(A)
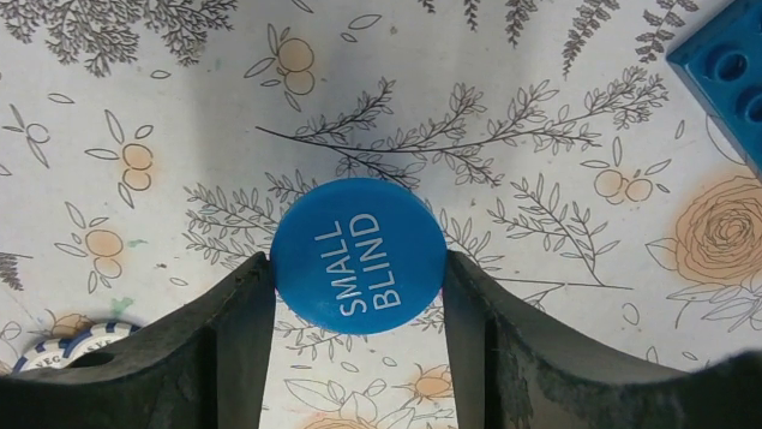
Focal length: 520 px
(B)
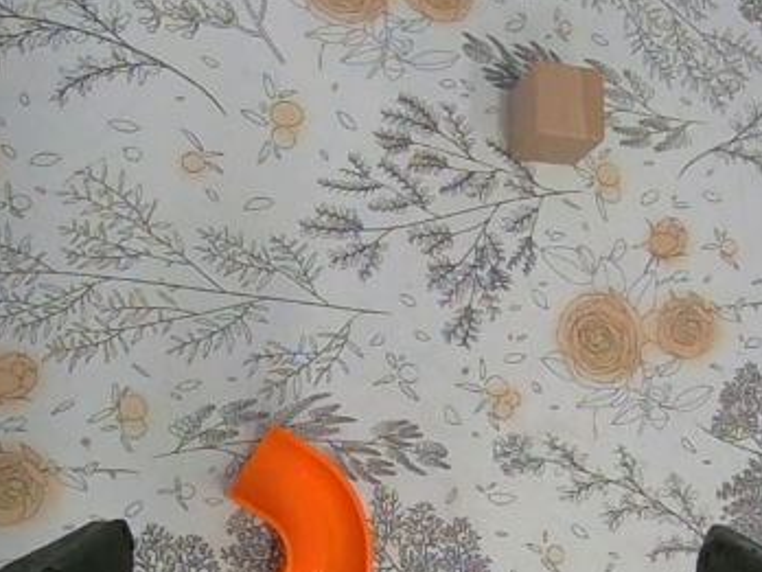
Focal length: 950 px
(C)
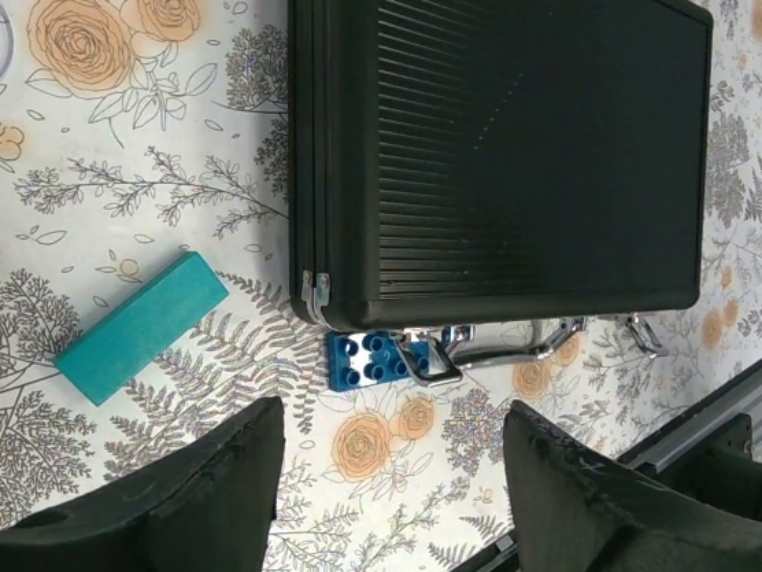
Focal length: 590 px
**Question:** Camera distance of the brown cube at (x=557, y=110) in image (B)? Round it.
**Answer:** 37 cm.

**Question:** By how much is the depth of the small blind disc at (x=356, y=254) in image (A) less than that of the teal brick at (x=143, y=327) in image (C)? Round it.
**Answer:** 11 cm.

